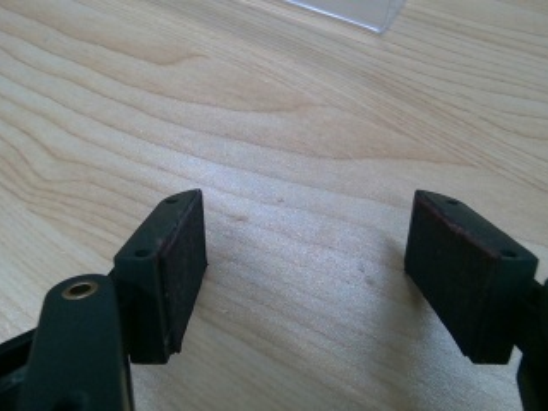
camera to pixel 137,346 longer than camera to pixel 137,53?
Answer: No.
the camera and pixel 437,216 less than 1.7in apart?
Answer: No.
Quick sanity check: pixel 204,69 more than 9.5in out from the camera?
Answer: No.
Pixel 437,216 is how far from pixel 204,69, in inches?
Answer: Roughly 4.2in.
